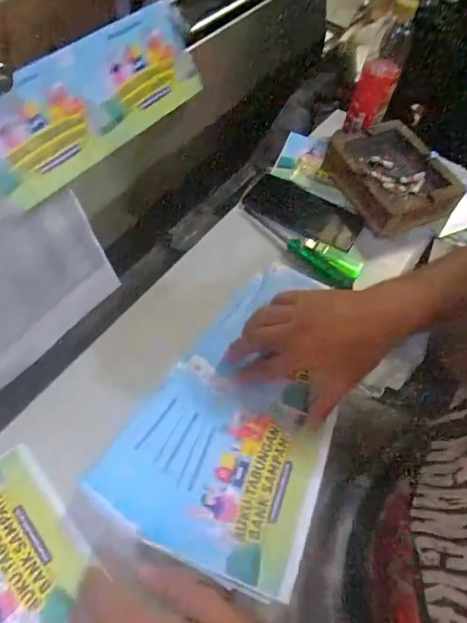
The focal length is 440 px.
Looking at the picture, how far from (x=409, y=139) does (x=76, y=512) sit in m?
0.638

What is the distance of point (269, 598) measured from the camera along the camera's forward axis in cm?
35.1

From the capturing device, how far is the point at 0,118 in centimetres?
41.6

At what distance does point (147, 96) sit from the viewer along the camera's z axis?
54.1 cm

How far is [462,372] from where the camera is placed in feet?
1.431

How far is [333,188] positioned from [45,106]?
1.262ft

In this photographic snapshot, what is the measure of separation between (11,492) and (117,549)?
106mm

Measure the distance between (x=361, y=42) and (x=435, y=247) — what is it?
1.139m

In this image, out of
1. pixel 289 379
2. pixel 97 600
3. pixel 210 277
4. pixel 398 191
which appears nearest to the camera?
pixel 97 600

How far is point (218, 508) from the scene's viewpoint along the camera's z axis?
14.64 inches

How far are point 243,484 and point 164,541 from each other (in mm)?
79

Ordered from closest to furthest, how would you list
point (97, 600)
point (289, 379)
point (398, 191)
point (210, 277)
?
point (97, 600) < point (289, 379) < point (210, 277) < point (398, 191)

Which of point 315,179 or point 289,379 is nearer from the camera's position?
point 289,379

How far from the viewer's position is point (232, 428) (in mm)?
410

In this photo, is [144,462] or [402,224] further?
[402,224]

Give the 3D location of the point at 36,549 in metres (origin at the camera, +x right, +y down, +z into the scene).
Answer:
(-0.164, 0.198, 0.369)

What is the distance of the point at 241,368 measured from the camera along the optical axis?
0.431 metres

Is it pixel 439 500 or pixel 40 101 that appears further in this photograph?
pixel 40 101

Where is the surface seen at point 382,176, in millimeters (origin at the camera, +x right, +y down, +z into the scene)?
(214, -194, 635)

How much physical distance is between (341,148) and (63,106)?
1.301 feet

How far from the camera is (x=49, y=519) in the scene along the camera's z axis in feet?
1.261

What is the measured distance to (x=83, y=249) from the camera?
539 millimetres

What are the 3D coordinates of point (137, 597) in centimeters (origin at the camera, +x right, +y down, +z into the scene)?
(-7.8, 23.2, 36.0)
